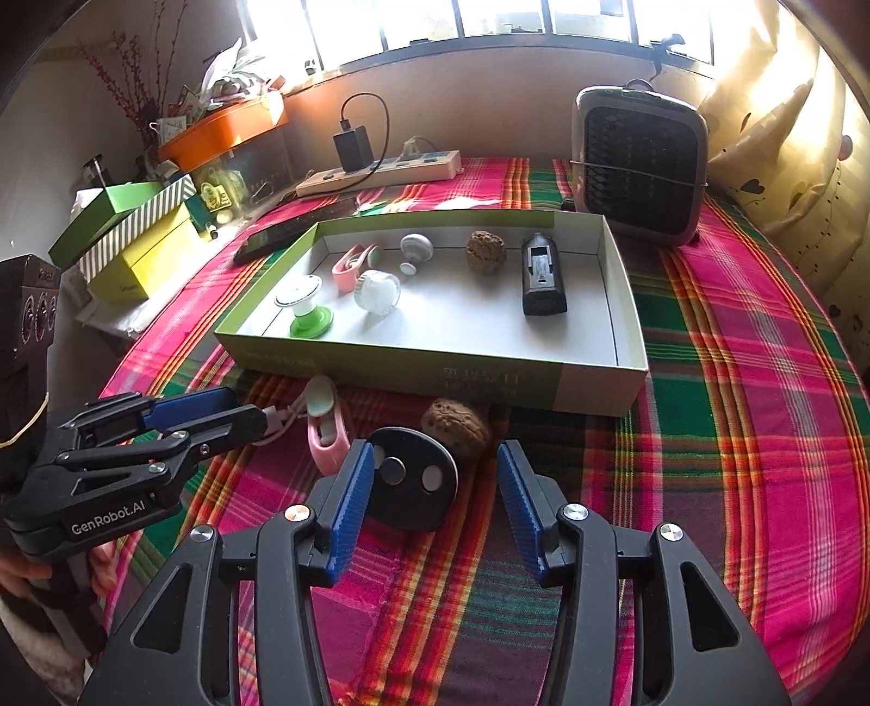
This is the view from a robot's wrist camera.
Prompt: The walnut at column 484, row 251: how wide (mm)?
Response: The walnut at column 484, row 251: about 28 mm.

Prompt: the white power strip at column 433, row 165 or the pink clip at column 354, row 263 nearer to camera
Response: The closer one is the pink clip.

